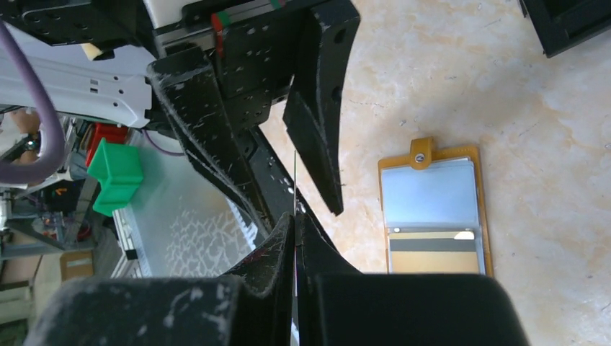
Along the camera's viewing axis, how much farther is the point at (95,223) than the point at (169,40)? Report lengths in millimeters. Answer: 3345 mm
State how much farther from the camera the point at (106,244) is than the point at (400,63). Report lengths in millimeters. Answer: 2830 mm
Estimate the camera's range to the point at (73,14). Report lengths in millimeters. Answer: 178 mm
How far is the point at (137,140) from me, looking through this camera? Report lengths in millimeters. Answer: 814 mm
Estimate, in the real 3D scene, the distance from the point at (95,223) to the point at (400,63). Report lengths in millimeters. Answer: 4030 mm
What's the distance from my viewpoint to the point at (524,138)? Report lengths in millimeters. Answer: 270 mm
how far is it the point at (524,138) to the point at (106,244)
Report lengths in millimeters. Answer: 3744 mm
